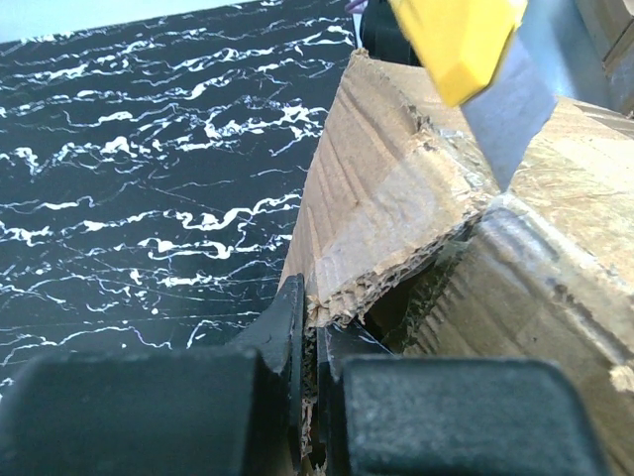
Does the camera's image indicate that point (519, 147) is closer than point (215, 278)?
Yes

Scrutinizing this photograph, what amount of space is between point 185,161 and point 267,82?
6.43 inches

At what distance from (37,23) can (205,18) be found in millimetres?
320

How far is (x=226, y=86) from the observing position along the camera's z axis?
0.560 meters

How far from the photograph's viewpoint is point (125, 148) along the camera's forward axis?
0.540m

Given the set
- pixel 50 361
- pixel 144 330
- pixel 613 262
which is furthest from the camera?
pixel 144 330

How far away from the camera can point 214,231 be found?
468mm

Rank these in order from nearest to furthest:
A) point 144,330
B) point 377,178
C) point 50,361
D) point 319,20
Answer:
point 50,361 < point 377,178 < point 144,330 < point 319,20

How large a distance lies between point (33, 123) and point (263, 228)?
0.426m

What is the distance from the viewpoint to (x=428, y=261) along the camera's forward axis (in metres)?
0.088

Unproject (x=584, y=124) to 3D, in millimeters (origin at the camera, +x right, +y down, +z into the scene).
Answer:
(100, -44, 144)

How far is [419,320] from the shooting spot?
0.100m

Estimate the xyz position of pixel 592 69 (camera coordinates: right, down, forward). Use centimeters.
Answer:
(34.8, -21.7, 48.4)

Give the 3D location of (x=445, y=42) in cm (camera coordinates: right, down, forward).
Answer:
(2.7, -4.2, 8.0)

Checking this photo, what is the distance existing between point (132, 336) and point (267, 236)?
0.618ft

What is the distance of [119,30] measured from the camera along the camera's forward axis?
645 millimetres

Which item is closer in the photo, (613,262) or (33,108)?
(613,262)

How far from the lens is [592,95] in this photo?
0.468m

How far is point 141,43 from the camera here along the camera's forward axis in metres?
0.624

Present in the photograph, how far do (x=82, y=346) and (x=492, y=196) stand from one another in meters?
0.482

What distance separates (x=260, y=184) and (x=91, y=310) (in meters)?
0.248

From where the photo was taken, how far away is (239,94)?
0.550 metres

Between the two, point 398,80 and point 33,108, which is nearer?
point 398,80
